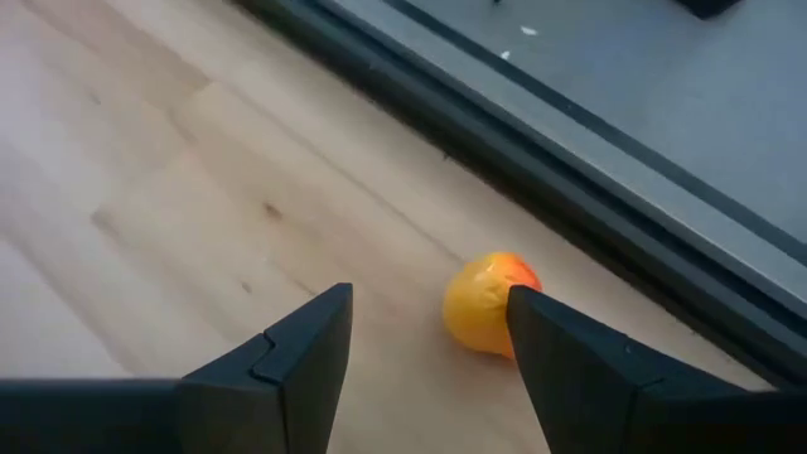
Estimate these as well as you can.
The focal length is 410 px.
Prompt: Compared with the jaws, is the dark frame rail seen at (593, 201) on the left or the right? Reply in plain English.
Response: To bring the tool in line with the dark frame rail seen at (593, 201), nudge it right.

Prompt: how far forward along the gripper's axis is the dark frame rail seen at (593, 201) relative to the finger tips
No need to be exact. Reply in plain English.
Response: Looking down the gripper's axis, the fingertips are behind the dark frame rail seen at (593, 201) by 0.04m.

